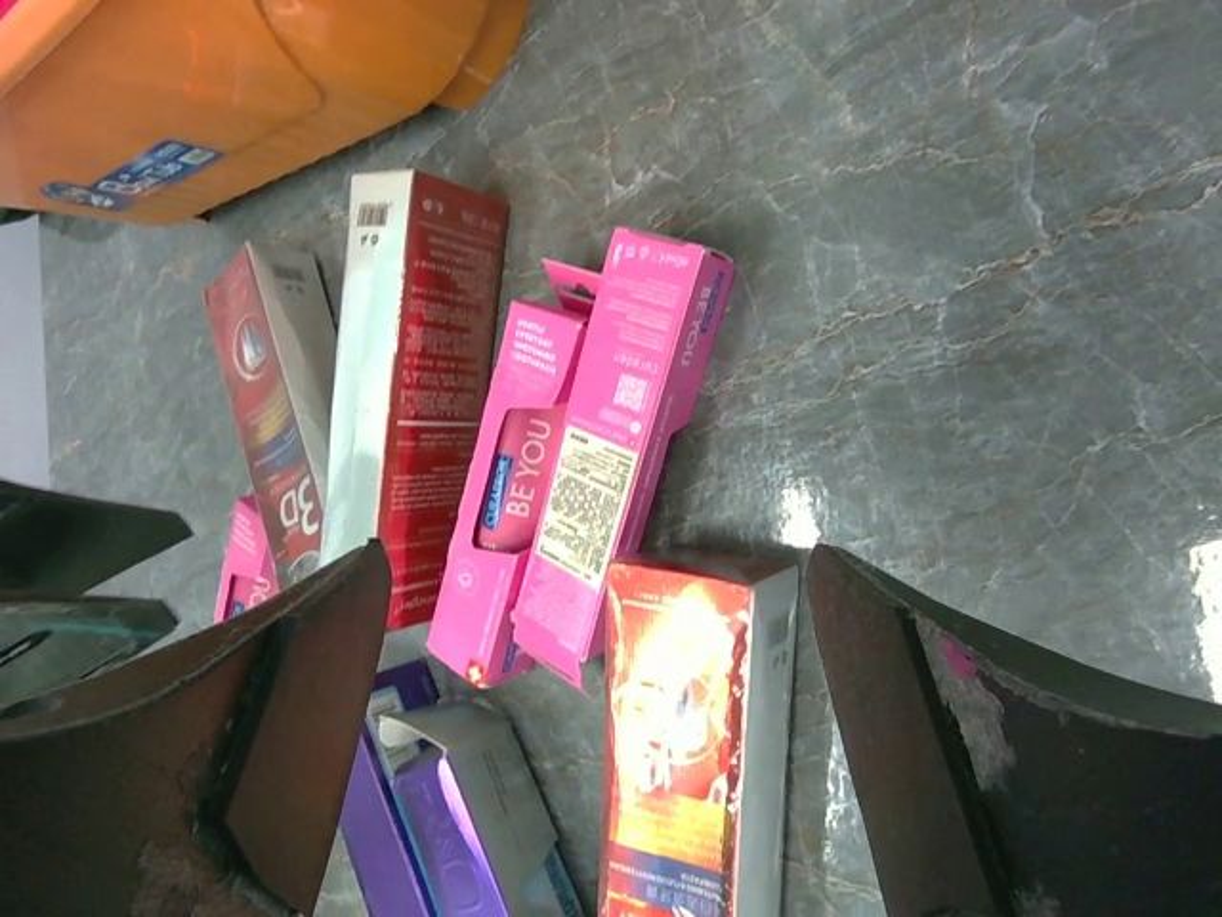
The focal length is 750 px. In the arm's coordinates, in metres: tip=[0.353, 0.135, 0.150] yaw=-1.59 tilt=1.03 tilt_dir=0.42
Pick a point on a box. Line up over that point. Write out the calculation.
Box: at (697, 625)
Spot straight below the gripper: (826, 525)
Gap right in the picture ~ -0.028 m
Gap up in the picture ~ -0.031 m
Picture right, in the arm's axes = (cos(yaw), sin(yaw)) = (cos(-1.59), sin(-1.59)) = (-0.019, -1.000)
Picture up, in the arm's axes = (-sin(yaw), cos(yaw)) = (1.000, -0.019)
Move = gap right * picture right + gap up * picture up = -0.028 * (-0.019, -1.000) + (-0.031) * (1.000, -0.019) = (-0.030, 0.029) m
Target = tip + move = (0.353, 0.135) + (-0.030, 0.029) = (0.323, 0.164) m
Distance to move = sqrt((-0.030)**2 + 0.029**2) = 0.042 m
Lined up already (within 0.02 m)? 0.042 >= 0.02, so no
